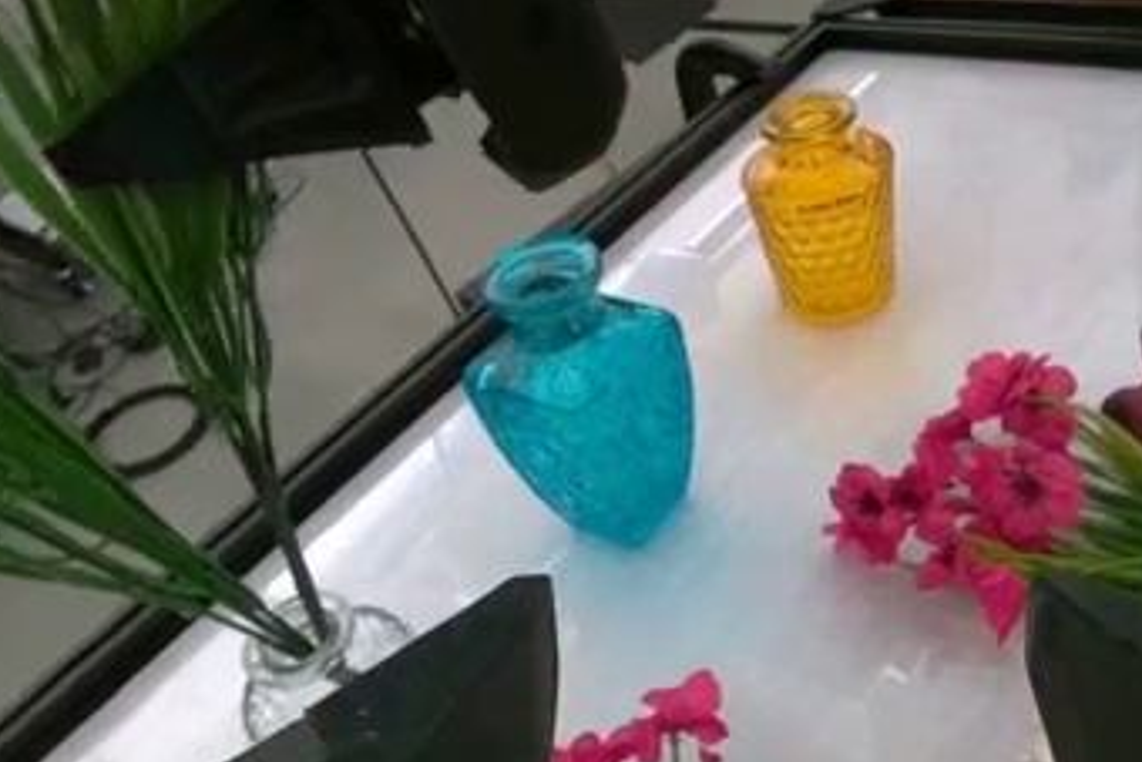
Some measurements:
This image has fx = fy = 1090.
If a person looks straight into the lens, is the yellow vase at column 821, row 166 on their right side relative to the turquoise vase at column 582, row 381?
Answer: no
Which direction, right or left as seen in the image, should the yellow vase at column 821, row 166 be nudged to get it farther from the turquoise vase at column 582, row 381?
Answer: right
